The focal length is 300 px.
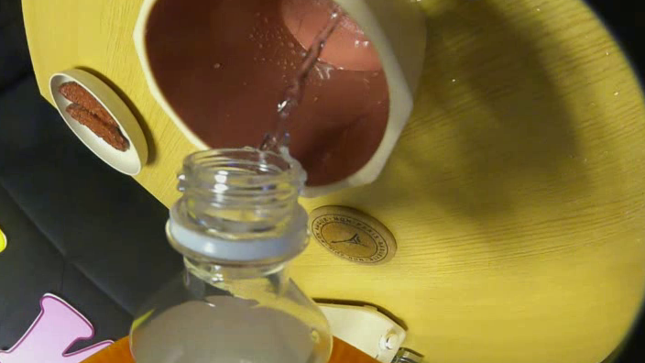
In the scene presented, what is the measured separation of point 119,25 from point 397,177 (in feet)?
0.92

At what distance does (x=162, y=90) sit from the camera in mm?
90

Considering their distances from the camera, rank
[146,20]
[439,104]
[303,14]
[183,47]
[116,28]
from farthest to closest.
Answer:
[116,28]
[439,104]
[303,14]
[183,47]
[146,20]

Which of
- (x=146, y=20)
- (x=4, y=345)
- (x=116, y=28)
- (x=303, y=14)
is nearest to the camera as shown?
(x=146, y=20)

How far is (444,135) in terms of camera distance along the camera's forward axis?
17.2cm

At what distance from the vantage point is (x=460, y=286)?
29.2cm

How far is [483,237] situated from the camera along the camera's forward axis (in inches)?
8.69

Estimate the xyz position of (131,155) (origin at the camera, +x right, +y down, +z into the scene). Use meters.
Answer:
(-0.284, -0.052, 0.388)

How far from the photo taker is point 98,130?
355mm

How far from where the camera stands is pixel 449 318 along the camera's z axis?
363 millimetres

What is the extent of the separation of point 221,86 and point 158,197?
0.53m

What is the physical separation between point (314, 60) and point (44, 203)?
0.70 meters

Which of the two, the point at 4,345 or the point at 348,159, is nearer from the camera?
the point at 348,159

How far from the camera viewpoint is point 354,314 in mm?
369

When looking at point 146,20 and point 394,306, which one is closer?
point 146,20

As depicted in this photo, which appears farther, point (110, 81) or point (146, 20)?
point (110, 81)

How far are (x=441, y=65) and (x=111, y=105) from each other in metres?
0.32

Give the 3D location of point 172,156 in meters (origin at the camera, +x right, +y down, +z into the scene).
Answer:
(-0.199, -0.043, 0.368)

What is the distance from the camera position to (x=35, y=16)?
19.3 centimetres

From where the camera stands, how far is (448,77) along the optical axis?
141 millimetres

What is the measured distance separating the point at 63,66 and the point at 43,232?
17.50 inches

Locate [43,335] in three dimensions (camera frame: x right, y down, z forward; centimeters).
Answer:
(-56.8, 38.4, 34.4)

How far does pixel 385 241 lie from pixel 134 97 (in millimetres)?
325
